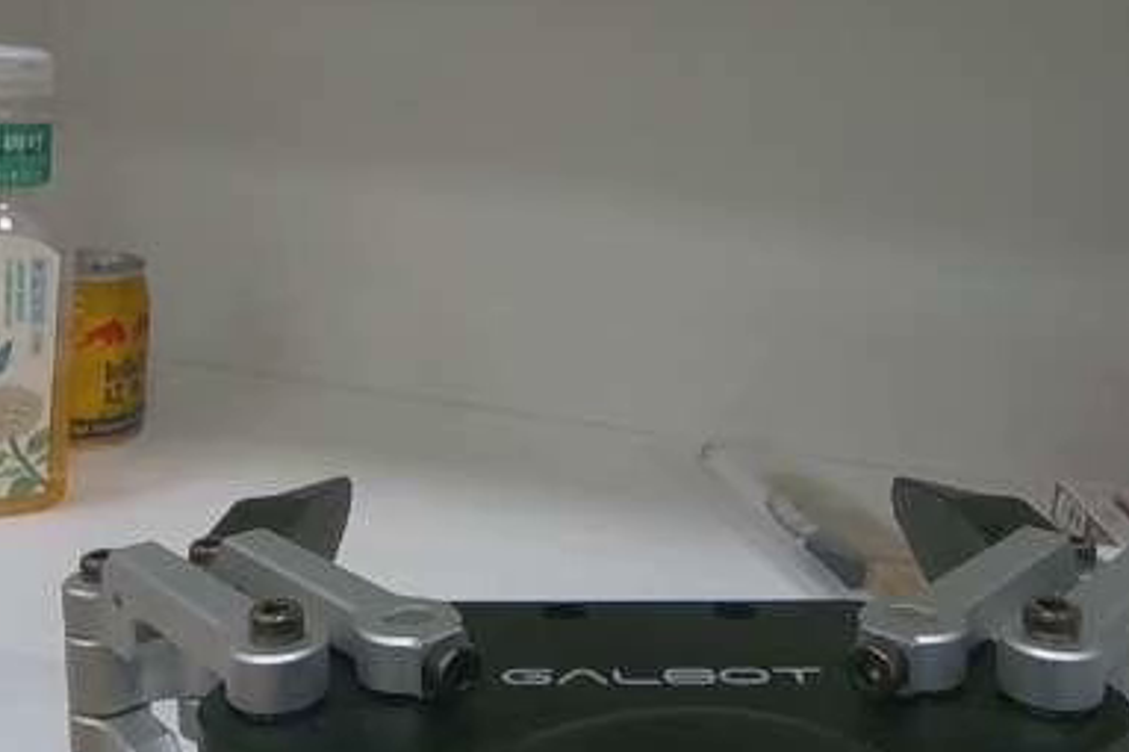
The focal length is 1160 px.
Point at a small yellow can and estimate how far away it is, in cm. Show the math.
Position in the image: (104, 349)
Edge pixels: (104, 438), (112, 253)
Apparent span = √((112 − 104)² + (438 − 253)²) = 185 px
True span ≈ 9.5 cm
Distance = focal length × true span ÷ apparent span = 1160 × 9.5 ÷ 185 = 59.6 cm
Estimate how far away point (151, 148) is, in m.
0.706
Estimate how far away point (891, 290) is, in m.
0.676
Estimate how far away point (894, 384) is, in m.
0.686
